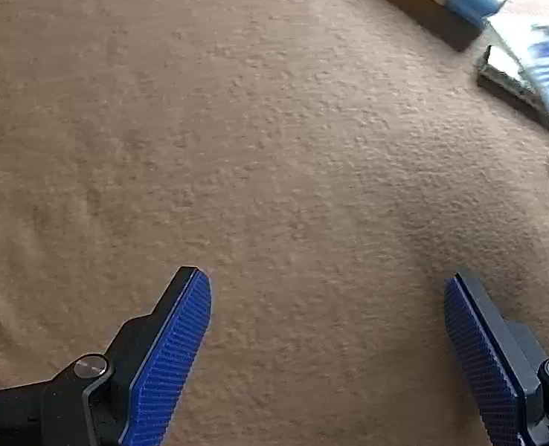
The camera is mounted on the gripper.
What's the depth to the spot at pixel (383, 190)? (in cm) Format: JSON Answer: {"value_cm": 19.7}
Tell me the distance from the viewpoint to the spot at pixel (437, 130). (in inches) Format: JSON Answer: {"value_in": 8.3}
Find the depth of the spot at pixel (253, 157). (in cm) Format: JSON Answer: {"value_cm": 19.3}
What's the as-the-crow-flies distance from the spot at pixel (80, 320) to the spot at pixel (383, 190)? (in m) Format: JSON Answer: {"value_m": 0.138}
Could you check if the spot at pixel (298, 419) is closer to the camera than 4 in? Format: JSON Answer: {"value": false}
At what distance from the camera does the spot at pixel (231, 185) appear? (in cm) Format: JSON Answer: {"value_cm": 18.8}
